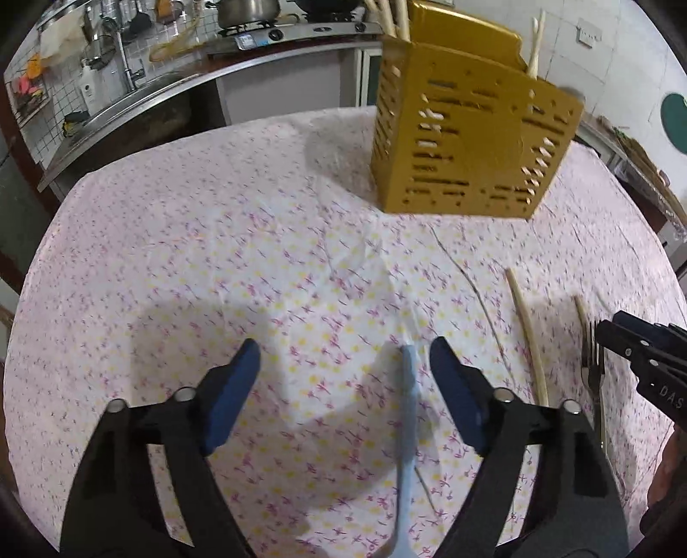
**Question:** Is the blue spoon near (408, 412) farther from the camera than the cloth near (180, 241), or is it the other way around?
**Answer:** The cloth.

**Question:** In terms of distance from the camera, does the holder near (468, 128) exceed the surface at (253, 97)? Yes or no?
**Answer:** No.

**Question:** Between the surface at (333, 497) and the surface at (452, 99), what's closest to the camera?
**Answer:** The surface at (333, 497).

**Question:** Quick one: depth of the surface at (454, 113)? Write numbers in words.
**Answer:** Thirteen centimetres.

